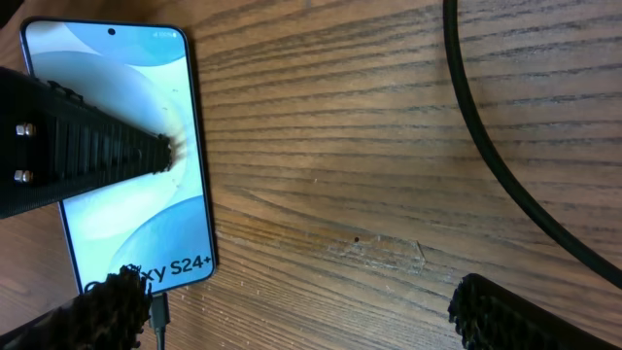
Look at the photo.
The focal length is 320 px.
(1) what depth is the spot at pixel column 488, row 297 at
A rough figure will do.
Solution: Roughly 8 centimeters
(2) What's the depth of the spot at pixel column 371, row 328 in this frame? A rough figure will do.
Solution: Roughly 17 centimeters
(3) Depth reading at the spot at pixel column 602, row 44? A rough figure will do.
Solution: Roughly 11 centimeters
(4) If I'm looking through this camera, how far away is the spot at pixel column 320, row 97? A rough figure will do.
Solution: Roughly 16 centimeters
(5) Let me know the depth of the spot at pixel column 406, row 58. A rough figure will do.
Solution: Roughly 14 centimeters
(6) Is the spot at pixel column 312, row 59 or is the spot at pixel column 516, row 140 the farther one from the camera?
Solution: The spot at pixel column 312, row 59
